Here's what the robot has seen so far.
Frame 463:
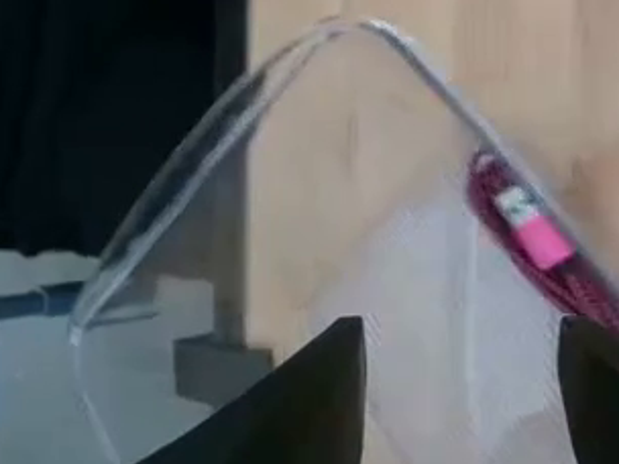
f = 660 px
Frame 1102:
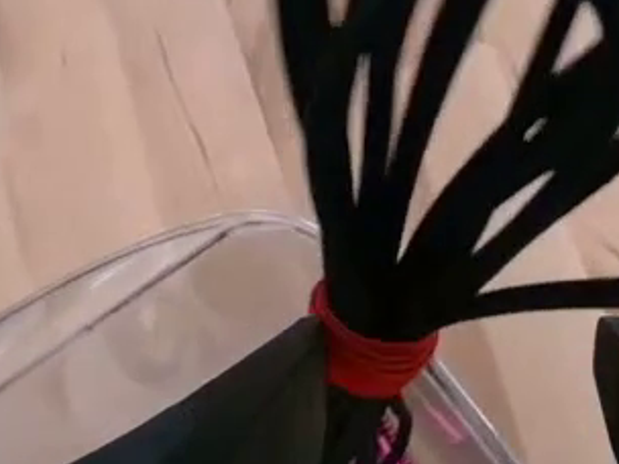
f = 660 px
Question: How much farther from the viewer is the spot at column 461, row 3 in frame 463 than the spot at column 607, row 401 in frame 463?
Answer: 6.4 in

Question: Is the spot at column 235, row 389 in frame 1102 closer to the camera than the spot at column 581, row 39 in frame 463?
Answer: yes

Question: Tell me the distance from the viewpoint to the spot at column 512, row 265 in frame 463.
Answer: 9.3 in

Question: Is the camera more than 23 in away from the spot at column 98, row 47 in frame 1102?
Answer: no

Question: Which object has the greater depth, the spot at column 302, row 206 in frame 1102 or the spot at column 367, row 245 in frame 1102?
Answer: the spot at column 302, row 206 in frame 1102

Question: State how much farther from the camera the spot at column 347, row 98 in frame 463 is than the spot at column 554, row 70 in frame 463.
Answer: 2.1 in

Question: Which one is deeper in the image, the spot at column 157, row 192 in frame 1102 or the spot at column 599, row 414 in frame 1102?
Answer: the spot at column 157, row 192 in frame 1102

